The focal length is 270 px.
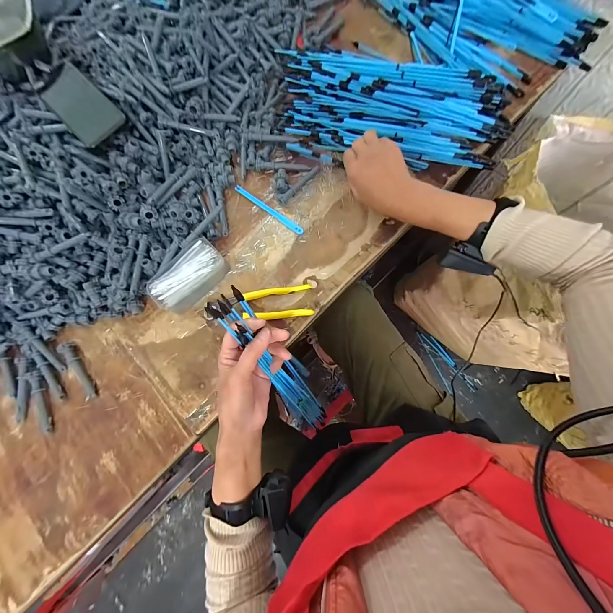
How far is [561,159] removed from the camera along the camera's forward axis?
0.568 meters

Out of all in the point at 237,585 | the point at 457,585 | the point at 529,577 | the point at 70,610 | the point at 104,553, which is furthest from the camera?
the point at 70,610

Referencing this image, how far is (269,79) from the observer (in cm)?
51.0

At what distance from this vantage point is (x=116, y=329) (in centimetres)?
43.4

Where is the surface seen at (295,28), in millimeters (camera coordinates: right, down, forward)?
(-22, -555, 536)

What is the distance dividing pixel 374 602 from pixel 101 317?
493mm

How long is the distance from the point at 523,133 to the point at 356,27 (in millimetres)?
463

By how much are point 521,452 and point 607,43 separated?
727mm

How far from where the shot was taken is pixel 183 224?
0.438m

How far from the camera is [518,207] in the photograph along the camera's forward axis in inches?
12.33

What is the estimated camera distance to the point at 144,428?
1.293 feet

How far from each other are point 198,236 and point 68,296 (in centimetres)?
22.2

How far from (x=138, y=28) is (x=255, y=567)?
2.833 feet

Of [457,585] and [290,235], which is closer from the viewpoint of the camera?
[457,585]

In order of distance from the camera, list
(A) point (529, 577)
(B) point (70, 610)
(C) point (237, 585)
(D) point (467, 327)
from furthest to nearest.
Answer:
1. (B) point (70, 610)
2. (D) point (467, 327)
3. (C) point (237, 585)
4. (A) point (529, 577)

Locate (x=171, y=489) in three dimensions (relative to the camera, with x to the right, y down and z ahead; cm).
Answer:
(-51.0, 69.2, 101.2)

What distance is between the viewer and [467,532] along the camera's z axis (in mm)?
179

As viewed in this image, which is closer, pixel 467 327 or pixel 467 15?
pixel 467 15

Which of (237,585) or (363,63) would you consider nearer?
(237,585)

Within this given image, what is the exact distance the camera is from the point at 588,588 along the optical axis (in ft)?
0.423

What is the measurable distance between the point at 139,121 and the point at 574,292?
0.665m

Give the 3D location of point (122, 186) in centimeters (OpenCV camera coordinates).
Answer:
(-29.5, -19.3, 43.0)

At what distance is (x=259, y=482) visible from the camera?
329 millimetres
